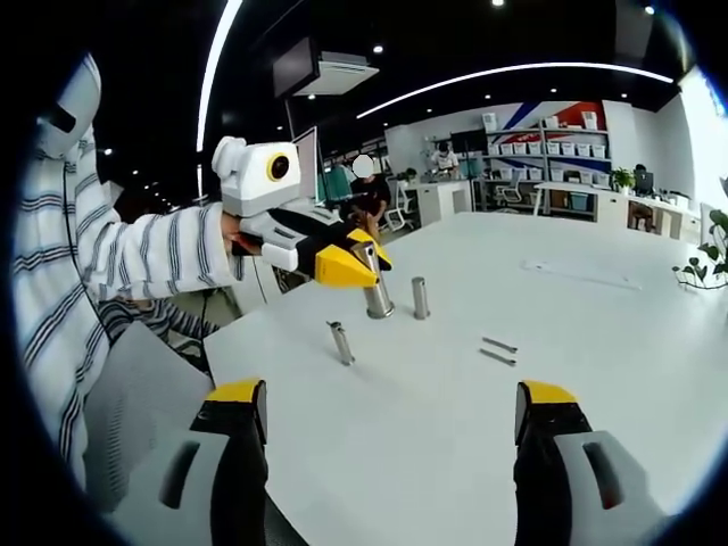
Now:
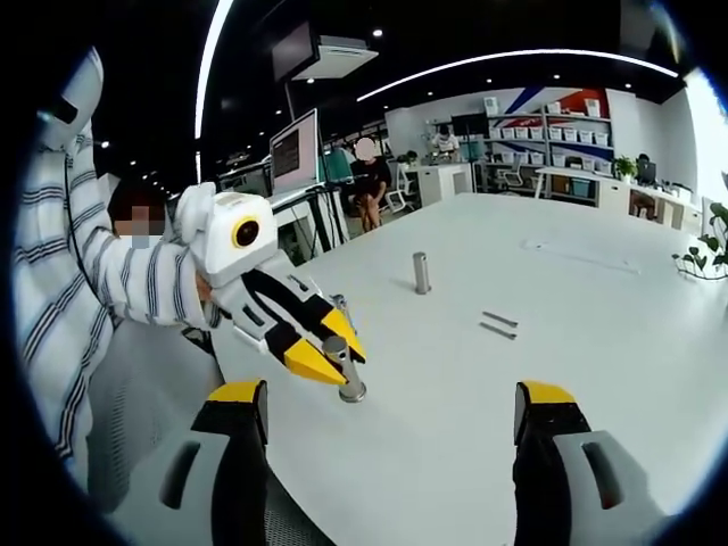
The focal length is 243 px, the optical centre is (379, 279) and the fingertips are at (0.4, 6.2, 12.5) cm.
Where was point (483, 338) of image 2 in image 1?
[482, 364]
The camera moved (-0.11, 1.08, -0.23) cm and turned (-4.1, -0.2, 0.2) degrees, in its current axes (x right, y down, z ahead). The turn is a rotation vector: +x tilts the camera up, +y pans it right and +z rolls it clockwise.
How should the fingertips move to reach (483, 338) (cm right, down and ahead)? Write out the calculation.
In image 1: (482, 364)
Lens distortion: too large to triangulate
Depth by eye ≈ 26.8 cm
Right of the camera ≈ 12.5 cm
Down from the camera ≈ 7.1 cm
Offset = (right, down, depth) - fingertips = (12.5, 7.1, 26.8) - (0.4, 6.2, 12.5) = (12.1, 0.9, 14.3) cm
Between the fingers? no
